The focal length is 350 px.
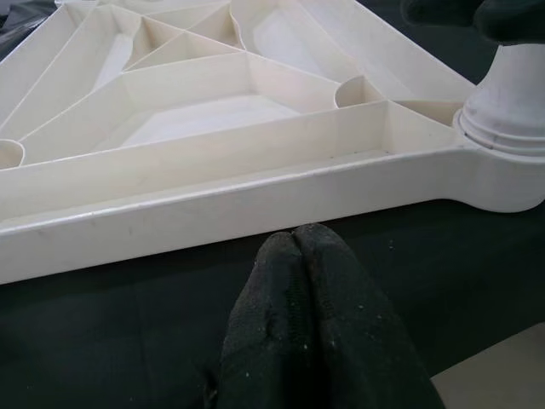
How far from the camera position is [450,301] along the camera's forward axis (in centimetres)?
15.1

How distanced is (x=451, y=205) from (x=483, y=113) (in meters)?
0.050

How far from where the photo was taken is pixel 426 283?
6.13 inches

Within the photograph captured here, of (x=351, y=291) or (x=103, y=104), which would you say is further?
(x=103, y=104)

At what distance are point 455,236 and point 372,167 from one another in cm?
6.0

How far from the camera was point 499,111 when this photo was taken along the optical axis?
0.492 feet

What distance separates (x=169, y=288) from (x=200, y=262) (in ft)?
0.060

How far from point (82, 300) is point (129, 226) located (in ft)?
0.150

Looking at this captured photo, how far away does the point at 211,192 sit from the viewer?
14.4cm

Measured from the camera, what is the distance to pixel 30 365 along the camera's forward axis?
0.141 meters

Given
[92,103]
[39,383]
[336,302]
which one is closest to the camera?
[336,302]

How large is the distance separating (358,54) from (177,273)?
23.5cm

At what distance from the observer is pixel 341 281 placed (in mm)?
67

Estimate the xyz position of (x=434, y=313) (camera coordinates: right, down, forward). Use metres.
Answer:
(0.068, 0.047, 0.148)

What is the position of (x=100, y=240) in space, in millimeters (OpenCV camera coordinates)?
(-78, 16, 152)

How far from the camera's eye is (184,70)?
27.3cm

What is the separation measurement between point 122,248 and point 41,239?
3.2 cm

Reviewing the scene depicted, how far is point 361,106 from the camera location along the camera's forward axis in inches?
7.70

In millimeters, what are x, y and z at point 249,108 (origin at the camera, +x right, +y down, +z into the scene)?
(-20, -74, 268)

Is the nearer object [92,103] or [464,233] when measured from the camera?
[464,233]

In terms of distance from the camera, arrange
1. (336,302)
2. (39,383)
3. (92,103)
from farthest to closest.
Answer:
1. (92,103)
2. (39,383)
3. (336,302)

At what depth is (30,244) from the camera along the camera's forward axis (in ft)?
0.475

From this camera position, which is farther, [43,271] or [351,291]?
[43,271]
